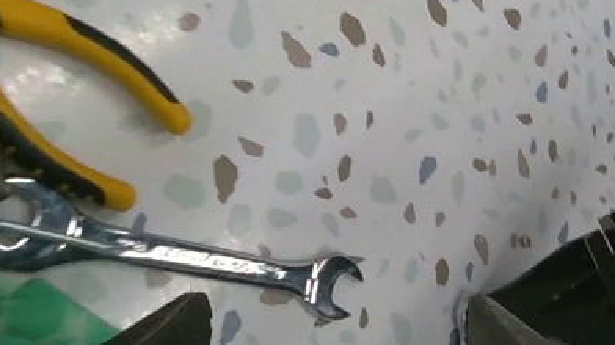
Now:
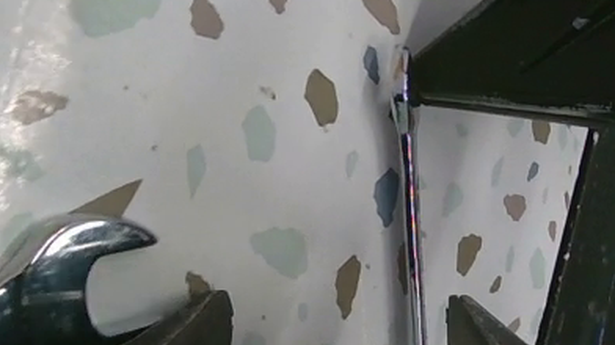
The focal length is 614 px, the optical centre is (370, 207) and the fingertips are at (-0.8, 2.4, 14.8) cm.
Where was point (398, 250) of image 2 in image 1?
out of view
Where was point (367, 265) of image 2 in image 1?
out of view
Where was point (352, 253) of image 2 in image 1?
out of view
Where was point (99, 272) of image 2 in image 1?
[342, 279]
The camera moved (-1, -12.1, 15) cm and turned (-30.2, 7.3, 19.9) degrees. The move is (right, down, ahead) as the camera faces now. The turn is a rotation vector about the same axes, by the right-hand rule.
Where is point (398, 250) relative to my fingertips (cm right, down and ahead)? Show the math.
Same point in image 1: out of view, so can't triangulate
Depth by eye: about 20.7 cm
Right of the camera = (x - centre x) * depth / focal length = (398 - 370) * 20.7 / 614 = 0.9 cm
Down from the camera = (y - centre y) * depth / focal length = (250 - 207) * 20.7 / 614 = 1.4 cm
From the fingertips = (right, down, depth) - fingertips = (0.9, 1.4, 20.7) - (-0.8, 2.4, 14.8) = (1.7, -1.0, 5.9) cm
Between the fingers? no
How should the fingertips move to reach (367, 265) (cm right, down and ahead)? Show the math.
Same point in image 1: out of view, so can't triangulate
Depth by eye: about 19.6 cm
Right of the camera = (x - centre x) * depth / focal length = (367 - 370) * 19.6 / 614 = -0.1 cm
Down from the camera = (y - centre y) * depth / focal length = (265 - 207) * 19.6 / 614 = 1.9 cm
From the fingertips = (right, down, depth) - fingertips = (-0.1, 1.9, 19.6) - (-0.8, 2.4, 14.8) = (0.7, -0.5, 4.8) cm
Between the fingers? no
